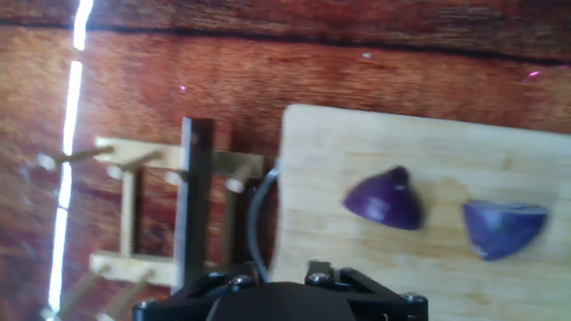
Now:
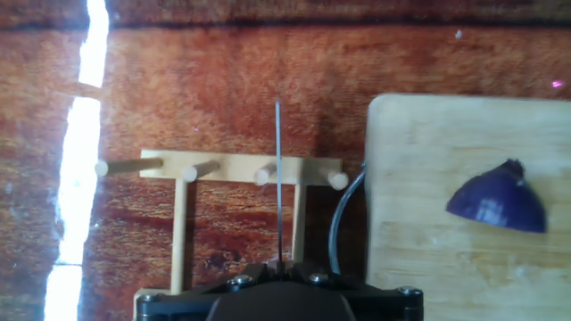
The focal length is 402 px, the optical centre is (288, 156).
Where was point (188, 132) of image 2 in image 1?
[134, 122]
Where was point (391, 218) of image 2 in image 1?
[297, 206]
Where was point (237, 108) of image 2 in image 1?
[175, 104]
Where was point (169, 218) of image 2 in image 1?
[117, 193]
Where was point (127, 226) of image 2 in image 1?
[82, 197]
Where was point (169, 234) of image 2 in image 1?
[117, 206]
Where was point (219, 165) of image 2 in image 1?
[160, 155]
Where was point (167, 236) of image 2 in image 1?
[115, 207]
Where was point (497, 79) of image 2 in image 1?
[397, 96]
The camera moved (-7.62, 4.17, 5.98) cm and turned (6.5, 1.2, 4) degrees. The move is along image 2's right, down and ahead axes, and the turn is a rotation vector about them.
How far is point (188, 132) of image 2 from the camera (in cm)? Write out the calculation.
Same point in image 1: (134, 122)
Lens distortion: small
With the camera's turn undone = (134, 122) rotated by (-6.5, -1.2, -4) degrees = (124, 179)
Disparity in x = 124 - 188 = -64 px
Pixels from centre = 124 - 288 = -164 px
Depth = (focal length * move right - pixels from centre * move ahead) / disparity = (402 * (-7.62) - (-164) * 5.98) / (-64) = (-3063.24 - (-980.72)) / (-64) = -2082.52 / (-64) = 32.5 cm
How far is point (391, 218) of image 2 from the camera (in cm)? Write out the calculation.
Same point in image 1: (297, 206)
Lens distortion: small
With the camera's turn undone = (297, 206) rotated by (-6.5, -1.2, -4) degrees = (294, 253)
Disparity in x = 294 - 391 = -97 px
Pixels from centre = 294 - 288 = 6 px
Depth = (focal length * move right - pixels from centre * move ahead) / disparity = (402 * (-7.62) - 6 * 5.98) / (-97) = (-3063.24 - 35.88) / (-97) = -3099.12 / (-97) = 31.9 cm
